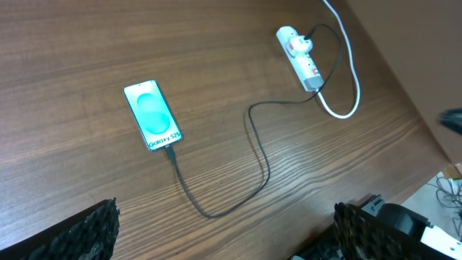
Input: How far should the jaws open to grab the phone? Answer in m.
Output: 0.069 m
